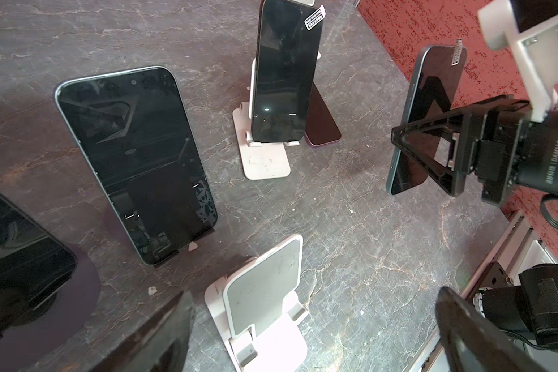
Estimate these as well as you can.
- Distance from the jaw tips to the held phone at x=435, y=98 along the approach axis?
- Still 0.178 m.
- Tell me the horizontal and vertical moves to align the end effector with the held phone at x=435, y=98.
- Correction is 0.118 m to the right and 0.033 m up.
